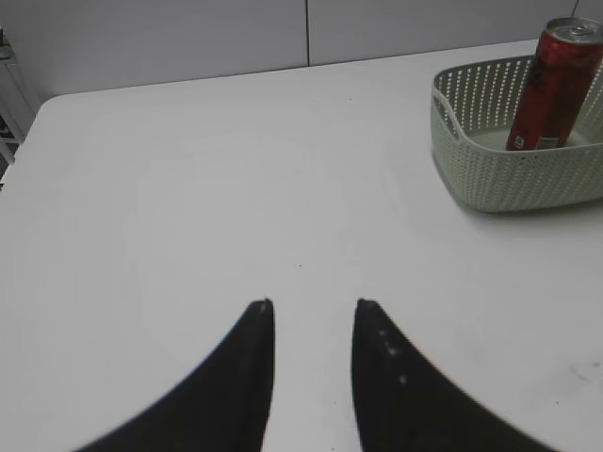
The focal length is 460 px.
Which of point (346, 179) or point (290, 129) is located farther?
point (290, 129)

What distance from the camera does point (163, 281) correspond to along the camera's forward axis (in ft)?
1.313

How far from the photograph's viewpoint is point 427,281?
1.278 ft

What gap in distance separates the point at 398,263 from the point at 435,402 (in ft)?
1.099

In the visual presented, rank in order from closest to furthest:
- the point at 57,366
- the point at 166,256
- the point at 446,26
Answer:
1. the point at 57,366
2. the point at 166,256
3. the point at 446,26

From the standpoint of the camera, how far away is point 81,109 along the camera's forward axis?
606 mm

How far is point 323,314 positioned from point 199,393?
0.302 metres

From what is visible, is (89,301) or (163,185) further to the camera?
(163,185)

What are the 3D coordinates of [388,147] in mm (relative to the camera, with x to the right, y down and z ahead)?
(98, -71, 522)

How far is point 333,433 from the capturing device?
308 millimetres

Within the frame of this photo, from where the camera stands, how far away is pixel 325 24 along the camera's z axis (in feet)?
2.079

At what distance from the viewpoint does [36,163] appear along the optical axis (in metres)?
0.523

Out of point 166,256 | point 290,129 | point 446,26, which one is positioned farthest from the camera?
point 446,26

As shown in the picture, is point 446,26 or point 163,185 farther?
point 446,26

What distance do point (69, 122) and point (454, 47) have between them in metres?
0.550

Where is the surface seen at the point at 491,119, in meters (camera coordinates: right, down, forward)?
(0.214, -0.103, 0.525)

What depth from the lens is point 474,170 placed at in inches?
15.60

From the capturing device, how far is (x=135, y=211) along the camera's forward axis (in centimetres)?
46.4

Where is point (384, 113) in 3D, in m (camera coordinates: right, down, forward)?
(0.103, -0.120, 0.572)

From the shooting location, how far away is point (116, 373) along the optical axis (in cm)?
34.3

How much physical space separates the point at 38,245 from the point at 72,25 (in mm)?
303

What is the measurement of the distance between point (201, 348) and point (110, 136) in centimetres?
32.1

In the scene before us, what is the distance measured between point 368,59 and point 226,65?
0.207 meters
